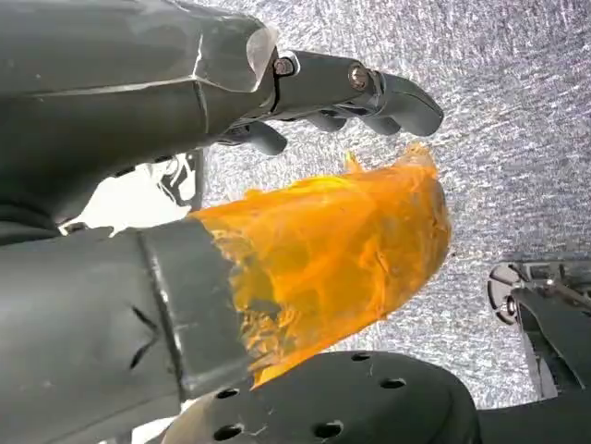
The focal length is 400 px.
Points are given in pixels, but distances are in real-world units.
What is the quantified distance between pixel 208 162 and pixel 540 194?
0.78 m

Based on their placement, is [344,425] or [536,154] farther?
[536,154]

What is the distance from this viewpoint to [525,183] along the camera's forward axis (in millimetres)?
490

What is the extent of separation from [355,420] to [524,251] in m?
0.49

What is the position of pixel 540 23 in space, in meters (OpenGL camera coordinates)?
(0.297, 0.240, -0.461)

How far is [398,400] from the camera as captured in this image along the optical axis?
110mm

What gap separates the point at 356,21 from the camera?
2.191 feet

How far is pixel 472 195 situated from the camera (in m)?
0.55

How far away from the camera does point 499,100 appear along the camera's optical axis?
0.51m

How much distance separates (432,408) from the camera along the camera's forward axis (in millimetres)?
107

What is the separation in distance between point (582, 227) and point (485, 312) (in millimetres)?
177

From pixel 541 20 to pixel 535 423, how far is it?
489 mm

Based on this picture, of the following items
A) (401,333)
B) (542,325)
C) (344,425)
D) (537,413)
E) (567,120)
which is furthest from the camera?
(401,333)

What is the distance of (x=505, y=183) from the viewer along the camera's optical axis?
1.669ft

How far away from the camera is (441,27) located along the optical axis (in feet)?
1.83

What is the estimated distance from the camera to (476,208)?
0.54 metres

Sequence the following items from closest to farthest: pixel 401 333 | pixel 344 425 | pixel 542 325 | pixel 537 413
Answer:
1. pixel 344 425
2. pixel 537 413
3. pixel 542 325
4. pixel 401 333

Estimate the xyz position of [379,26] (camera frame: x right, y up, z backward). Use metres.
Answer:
(0.135, 0.314, -0.636)

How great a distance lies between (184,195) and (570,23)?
932mm

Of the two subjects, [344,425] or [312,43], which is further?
[312,43]

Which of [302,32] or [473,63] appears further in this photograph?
[302,32]

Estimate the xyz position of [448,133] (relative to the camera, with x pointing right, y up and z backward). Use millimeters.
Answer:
(221, 127, -564)

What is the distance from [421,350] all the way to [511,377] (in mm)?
142
